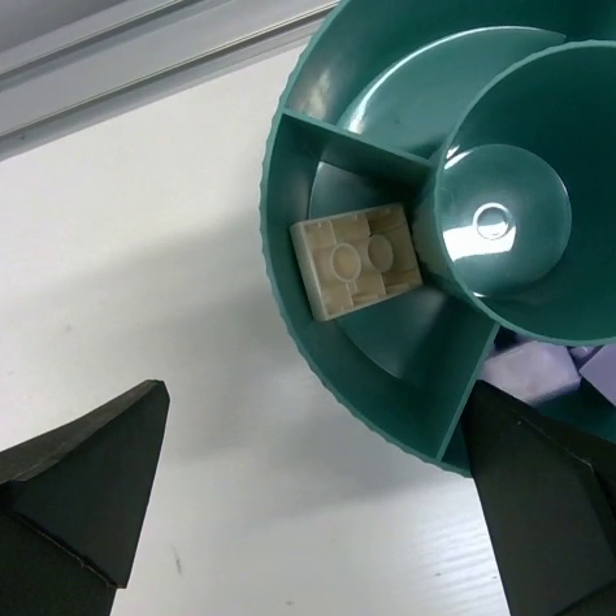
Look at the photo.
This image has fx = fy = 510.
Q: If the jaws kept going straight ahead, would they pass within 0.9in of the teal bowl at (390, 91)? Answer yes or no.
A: No
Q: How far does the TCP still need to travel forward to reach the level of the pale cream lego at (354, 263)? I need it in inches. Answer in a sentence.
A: Only counting the approach direction, the pale cream lego at (354, 263) is forward of the fingertip plane by 1.3in.
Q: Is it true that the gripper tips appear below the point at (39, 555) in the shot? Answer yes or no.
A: No.
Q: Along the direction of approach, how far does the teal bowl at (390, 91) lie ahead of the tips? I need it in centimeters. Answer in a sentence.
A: The gripper's remaining advance to be level with the teal bowl at (390, 91) is 8.5cm.
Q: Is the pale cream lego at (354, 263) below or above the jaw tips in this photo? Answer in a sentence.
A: In the photo, the pale cream lego at (354, 263) is above the jaw tips.
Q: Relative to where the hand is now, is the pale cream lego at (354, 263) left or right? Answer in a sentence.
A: To bring the tool in line with the pale cream lego at (354, 263), nudge it right.
